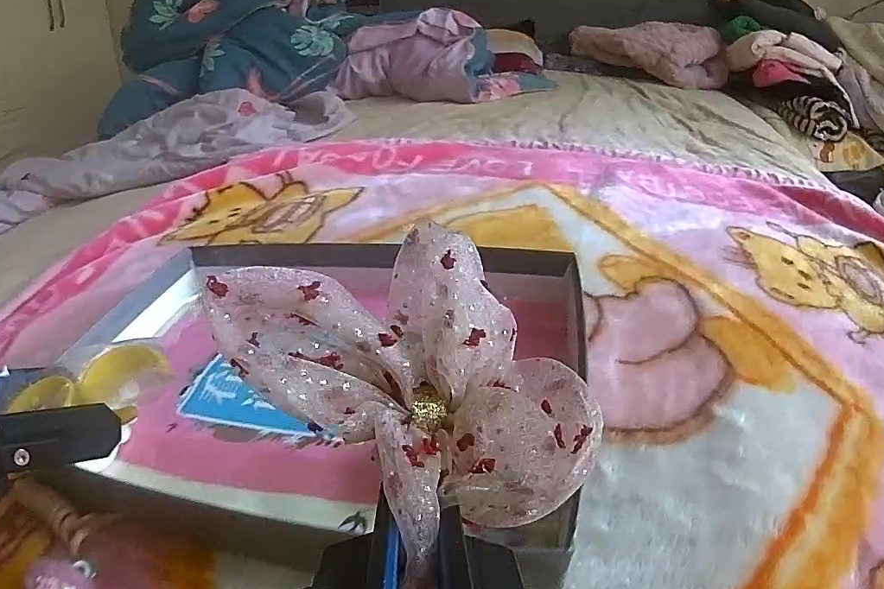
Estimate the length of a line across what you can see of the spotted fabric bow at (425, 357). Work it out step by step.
Real size ≈ 5.4 cm
Edges: (331, 432), (497, 300)
Apparent size = √((497 − 331)² + (432 − 300)²) = 212 px
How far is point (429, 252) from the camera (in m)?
0.136
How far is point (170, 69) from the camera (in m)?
1.073
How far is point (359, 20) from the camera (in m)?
1.132
